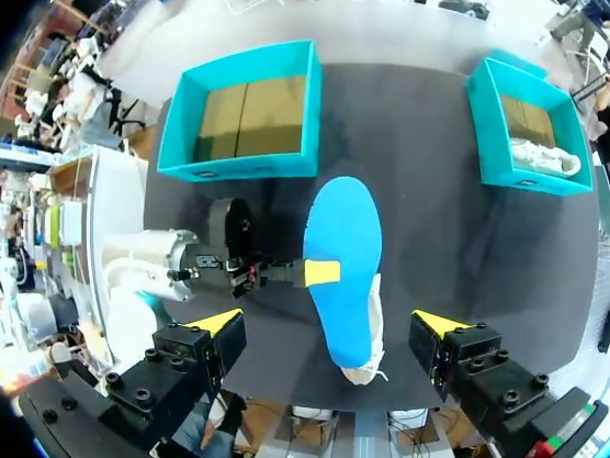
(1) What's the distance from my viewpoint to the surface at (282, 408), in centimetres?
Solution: 126.5 cm
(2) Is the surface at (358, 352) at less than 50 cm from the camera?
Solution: Yes
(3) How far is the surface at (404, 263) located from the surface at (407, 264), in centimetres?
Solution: 0.8 cm
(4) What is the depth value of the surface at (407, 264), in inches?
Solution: 18.8 in
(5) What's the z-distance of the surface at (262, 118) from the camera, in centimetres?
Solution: 54.9 cm
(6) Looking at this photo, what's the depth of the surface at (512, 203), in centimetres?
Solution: 41.2 cm
